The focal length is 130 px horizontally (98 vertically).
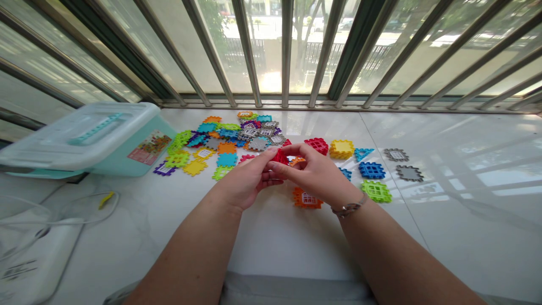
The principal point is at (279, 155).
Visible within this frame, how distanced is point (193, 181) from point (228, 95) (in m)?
0.390

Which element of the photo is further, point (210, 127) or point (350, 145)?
point (210, 127)

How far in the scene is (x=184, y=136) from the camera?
1.302ft

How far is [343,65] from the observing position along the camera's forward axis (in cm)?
40.8

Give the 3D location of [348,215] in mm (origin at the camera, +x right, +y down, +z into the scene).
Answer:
(91, 105, 172)

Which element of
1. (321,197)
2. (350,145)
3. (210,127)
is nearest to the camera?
(321,197)

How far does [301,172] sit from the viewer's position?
0.200 meters

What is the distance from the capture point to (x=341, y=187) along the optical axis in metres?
0.181

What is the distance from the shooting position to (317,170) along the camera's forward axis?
7.74 inches

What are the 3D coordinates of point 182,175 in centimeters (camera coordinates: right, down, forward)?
(-24.8, 6.9, 33.7)

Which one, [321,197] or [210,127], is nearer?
[321,197]

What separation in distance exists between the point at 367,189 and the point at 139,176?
0.552 metres

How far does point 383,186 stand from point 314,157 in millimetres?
218

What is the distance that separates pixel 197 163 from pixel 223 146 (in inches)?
3.57

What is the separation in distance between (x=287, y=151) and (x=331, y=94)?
0.431 m

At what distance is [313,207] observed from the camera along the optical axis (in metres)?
0.256

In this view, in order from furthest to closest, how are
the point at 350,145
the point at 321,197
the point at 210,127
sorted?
the point at 210,127 > the point at 350,145 > the point at 321,197

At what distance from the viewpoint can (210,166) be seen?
1.142ft

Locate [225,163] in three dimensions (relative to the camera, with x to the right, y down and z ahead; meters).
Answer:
(-0.142, 0.030, 0.347)

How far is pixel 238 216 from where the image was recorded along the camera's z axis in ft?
0.627

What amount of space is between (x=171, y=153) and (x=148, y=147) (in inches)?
1.95

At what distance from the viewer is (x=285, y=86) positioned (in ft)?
1.362

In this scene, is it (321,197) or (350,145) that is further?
(350,145)
